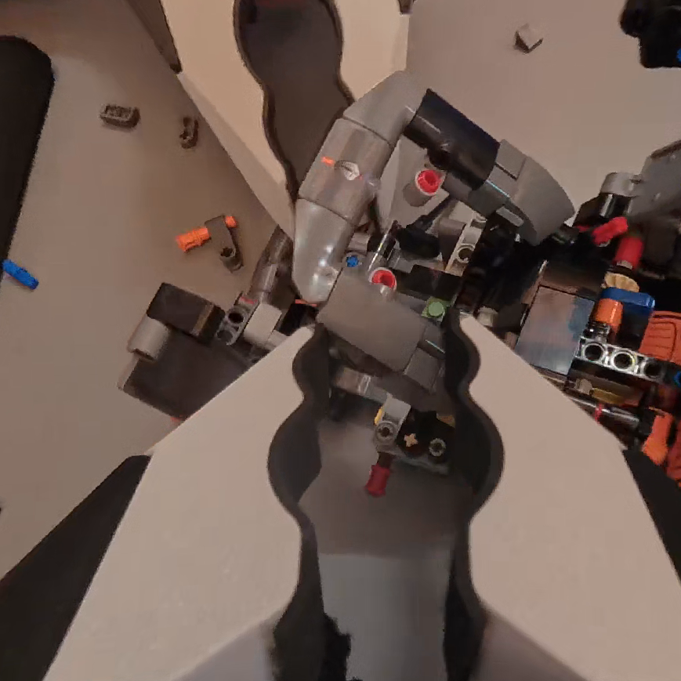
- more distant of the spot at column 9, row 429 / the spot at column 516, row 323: the spot at column 9, row 429
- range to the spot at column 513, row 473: 0.087 metres
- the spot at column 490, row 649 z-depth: 0.067 metres
